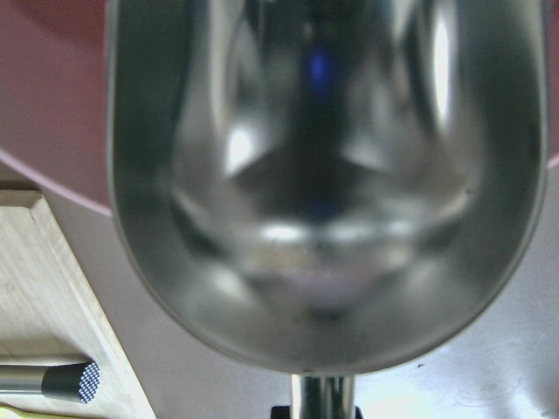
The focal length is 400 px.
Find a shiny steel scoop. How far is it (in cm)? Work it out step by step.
Position in the image: (327, 165)
Edge pixels: (112, 188), (541, 188)
Size in the image = 541 - 112 = 429 px
True size ≈ 9.8 cm
Depth = focal length × true size / size in the image = 400 × 9.8 / 429 = 9.1 cm
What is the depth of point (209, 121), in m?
0.101
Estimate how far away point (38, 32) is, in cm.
12.1
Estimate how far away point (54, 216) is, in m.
0.256
